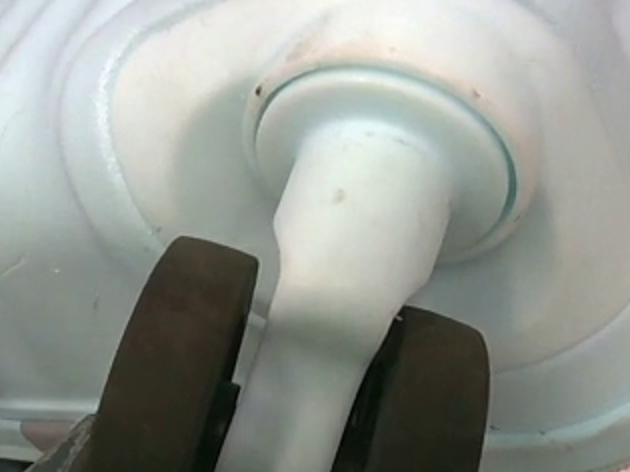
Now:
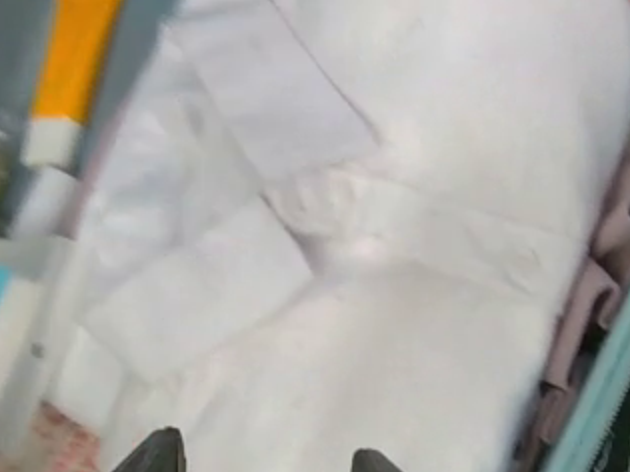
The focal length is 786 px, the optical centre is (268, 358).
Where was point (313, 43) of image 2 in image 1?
hidden
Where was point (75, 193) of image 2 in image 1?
hidden
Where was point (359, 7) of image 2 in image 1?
hidden
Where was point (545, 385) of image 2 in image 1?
out of view
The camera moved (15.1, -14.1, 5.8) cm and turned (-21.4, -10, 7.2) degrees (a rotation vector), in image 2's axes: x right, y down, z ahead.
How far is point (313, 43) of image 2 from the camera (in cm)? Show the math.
Same point in image 1: hidden, so can't triangulate
Depth by eye ~ 33.3 cm
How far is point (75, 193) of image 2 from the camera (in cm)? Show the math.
Same point in image 1: hidden, so can't triangulate
Depth by eye ~ 41.9 cm
